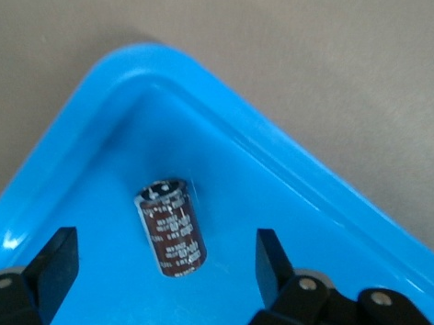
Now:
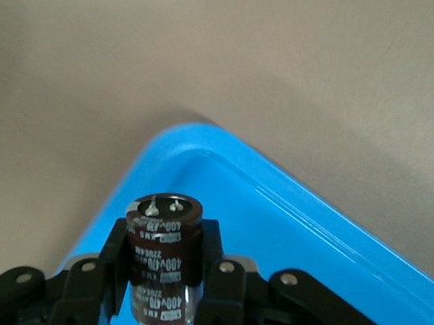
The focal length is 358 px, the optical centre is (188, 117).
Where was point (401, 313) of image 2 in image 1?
[358, 259]
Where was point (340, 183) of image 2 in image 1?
[308, 126]
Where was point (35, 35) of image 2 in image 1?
out of view
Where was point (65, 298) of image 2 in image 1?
on the gripper
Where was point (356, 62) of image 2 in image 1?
out of view
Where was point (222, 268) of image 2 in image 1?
on the gripper
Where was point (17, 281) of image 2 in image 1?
on the gripper
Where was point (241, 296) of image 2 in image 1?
on the gripper
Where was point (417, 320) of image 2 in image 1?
[373, 266]
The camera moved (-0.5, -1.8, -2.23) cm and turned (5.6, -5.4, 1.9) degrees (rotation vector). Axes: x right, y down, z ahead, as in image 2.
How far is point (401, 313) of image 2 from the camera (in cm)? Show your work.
In image 1: (358, 259)
Lens distortion: small
With the camera's turn undone = (358, 259) rotated by (-5.6, 5.4, -1.9) degrees = (416, 303)
Disparity in x = 416 − 401 = 15 px
Pixels from centre = 416 − 188 = 228 px
Depth = (focal length × move right − pixels from centre × move ahead) ÷ disparity = (358 × (-0.5) − 228 × (-2.23)) ÷ 15 = (-179 − (-508.44)) ÷ 15 = 329.44 ÷ 15 = 22.0 cm
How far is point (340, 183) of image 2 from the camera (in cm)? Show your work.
In image 1: (308, 126)
Lens distortion: small
With the camera's turn undone = (308, 126) rotated by (-5.6, 5.4, -1.9) degrees = (349, 157)
Disparity in y = 157 − 183 = -26 px
Pixels from centre = 157 − 117 = 40 px
Depth = (focal length × move down − pixels from centre × move ahead) ÷ disparity = (358 × (-1.8) − 40 × (-2.23)) ÷ (-26) = (-644.4 − (-89.2)) ÷ (-26) = -555.2 ÷ (-26) = 21.4 cm
